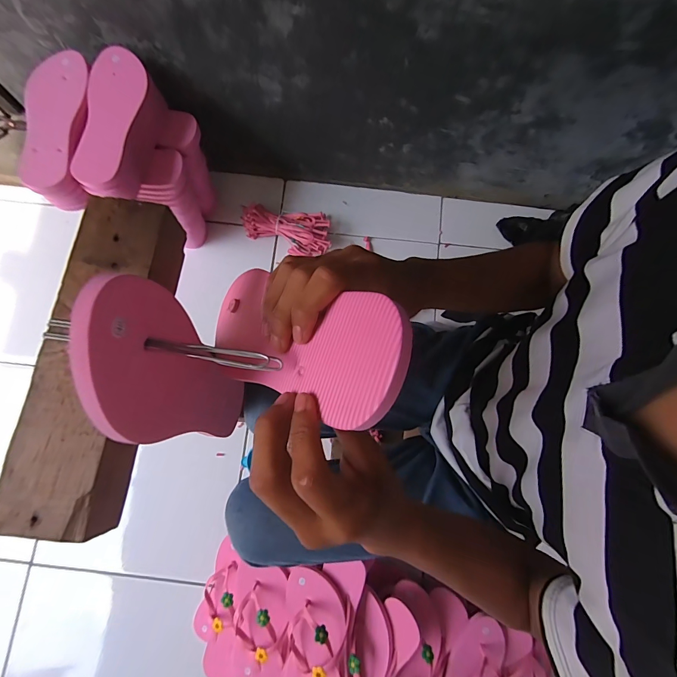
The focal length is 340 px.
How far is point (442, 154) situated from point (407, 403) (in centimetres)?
55.4

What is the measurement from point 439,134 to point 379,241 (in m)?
0.248

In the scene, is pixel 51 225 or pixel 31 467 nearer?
pixel 31 467

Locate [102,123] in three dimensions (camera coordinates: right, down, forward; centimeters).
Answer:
(-38.2, -34.9, 55.8)

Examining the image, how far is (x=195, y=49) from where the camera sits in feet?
1.896

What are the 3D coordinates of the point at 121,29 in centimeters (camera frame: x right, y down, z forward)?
(-35.2, -50.1, 55.9)

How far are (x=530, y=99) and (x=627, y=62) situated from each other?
12.4 cm

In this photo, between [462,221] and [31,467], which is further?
[462,221]

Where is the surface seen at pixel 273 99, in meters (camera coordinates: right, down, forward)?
(-0.122, -0.450, 0.650)

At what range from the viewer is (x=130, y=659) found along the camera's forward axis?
0.861 metres

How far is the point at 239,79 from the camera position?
0.620m

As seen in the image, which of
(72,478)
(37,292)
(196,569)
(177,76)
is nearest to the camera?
(72,478)

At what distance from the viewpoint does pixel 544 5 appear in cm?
44.1

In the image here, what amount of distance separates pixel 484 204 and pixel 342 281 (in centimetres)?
79.0

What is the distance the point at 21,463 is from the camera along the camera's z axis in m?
0.201

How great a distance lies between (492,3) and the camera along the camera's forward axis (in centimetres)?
45.8

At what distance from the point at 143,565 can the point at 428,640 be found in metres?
0.548

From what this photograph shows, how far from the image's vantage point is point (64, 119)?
551mm

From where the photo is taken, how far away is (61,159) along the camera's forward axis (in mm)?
543

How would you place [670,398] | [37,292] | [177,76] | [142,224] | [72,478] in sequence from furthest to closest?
[37,292]
[177,76]
[142,224]
[72,478]
[670,398]

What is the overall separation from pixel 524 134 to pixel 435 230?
248mm

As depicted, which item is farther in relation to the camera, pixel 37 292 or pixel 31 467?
pixel 37 292

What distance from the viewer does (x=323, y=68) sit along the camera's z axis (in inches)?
23.01
